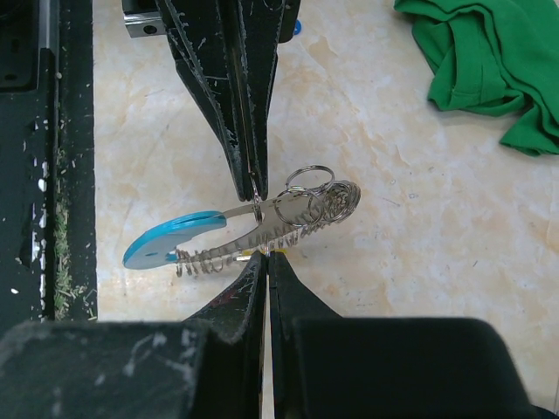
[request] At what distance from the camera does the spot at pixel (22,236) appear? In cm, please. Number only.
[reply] 29.8
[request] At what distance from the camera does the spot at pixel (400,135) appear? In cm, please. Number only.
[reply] 36.7
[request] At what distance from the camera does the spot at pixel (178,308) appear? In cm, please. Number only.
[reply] 30.0
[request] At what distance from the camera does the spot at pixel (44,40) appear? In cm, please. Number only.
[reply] 34.6
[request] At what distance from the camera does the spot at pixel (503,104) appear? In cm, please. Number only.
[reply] 36.9
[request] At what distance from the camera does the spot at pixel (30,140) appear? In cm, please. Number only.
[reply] 31.9
